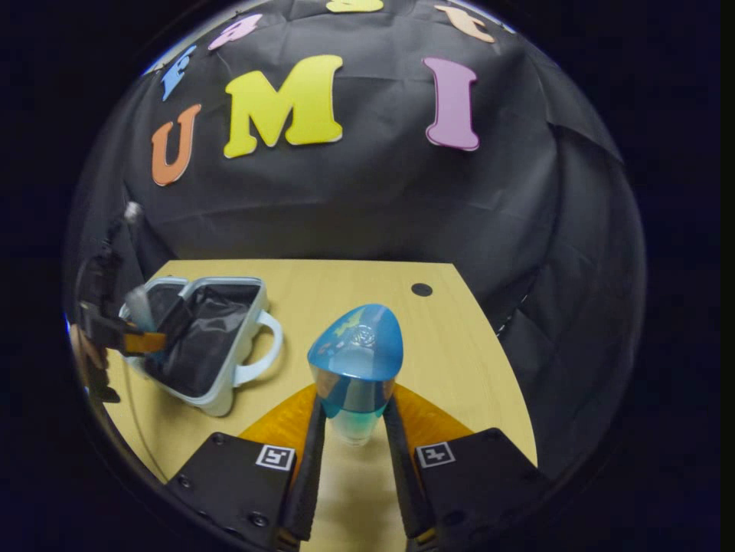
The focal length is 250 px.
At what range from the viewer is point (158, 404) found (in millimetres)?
279

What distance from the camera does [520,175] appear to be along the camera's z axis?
2.073 ft

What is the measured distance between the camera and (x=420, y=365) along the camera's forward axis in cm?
42.2

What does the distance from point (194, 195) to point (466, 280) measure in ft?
3.162

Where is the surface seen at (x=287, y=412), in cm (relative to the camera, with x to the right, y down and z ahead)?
(-3.5, 6.8, 9.3)

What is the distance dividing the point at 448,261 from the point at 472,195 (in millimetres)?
252

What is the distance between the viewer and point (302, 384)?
37.0 centimetres

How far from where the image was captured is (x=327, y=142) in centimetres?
56.2

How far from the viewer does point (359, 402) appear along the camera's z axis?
0.087 m

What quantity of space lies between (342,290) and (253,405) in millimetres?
372

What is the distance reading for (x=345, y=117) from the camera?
1.704 feet

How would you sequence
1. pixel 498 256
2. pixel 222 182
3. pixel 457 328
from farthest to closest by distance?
pixel 498 256
pixel 222 182
pixel 457 328

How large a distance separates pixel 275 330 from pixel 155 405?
0.311 meters

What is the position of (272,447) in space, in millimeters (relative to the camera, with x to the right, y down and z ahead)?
(-30, 62, 59)

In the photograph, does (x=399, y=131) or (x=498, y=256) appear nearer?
(x=399, y=131)

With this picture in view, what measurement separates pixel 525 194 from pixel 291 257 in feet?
2.620

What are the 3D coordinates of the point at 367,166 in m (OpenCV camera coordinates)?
(0.007, -0.321, 0.597)

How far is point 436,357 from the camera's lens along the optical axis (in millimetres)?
439

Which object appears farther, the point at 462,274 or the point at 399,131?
the point at 462,274

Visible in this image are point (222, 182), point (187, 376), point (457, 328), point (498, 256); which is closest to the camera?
point (187, 376)

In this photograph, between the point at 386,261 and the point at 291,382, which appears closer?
the point at 291,382

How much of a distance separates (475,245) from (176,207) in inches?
38.85

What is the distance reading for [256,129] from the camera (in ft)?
1.758
